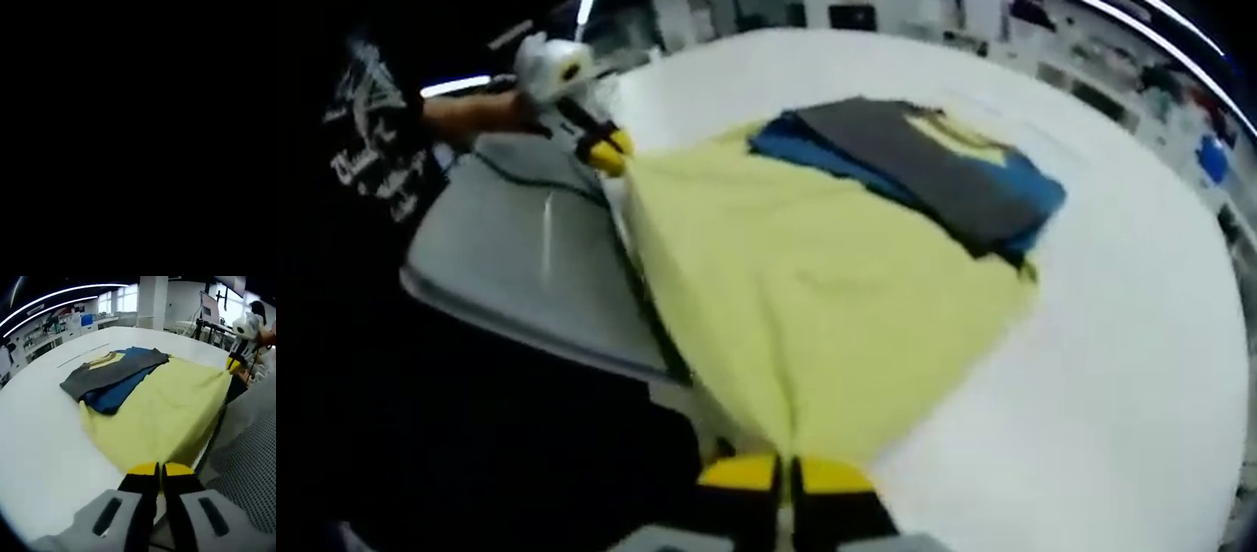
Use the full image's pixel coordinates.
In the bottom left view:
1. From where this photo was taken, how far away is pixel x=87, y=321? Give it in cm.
187.9 cm.
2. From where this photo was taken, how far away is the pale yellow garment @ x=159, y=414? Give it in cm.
18.5 cm.
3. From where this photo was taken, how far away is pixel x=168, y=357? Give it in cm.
35.9 cm.
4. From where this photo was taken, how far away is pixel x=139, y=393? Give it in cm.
24.1 cm.
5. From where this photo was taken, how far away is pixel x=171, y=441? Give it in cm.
14.1 cm.
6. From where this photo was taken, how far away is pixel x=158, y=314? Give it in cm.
335.4 cm.
